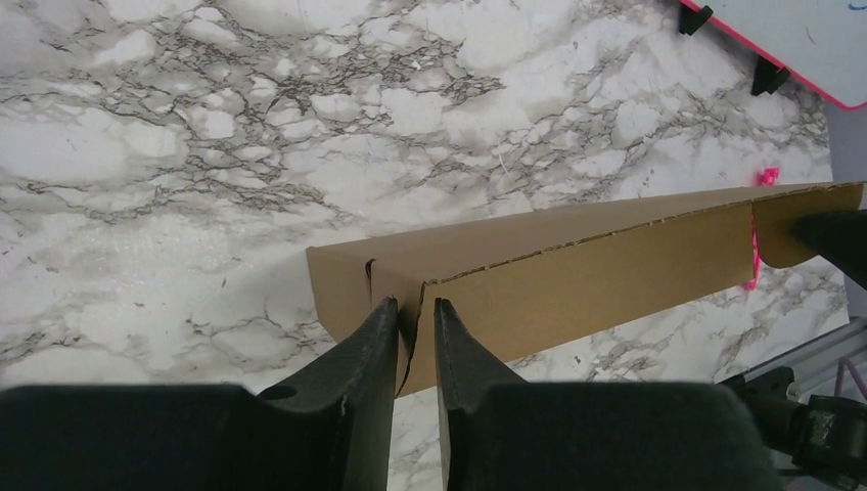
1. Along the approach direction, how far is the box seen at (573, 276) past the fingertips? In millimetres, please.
The forward offset of the box seen at (573, 276) from the gripper's fingertips along the approach axis is 52 mm.
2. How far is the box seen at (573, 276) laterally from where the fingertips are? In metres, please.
Centering the tool tip on the box seen at (573, 276) calls for a sideways translation of 0.076 m to the right.
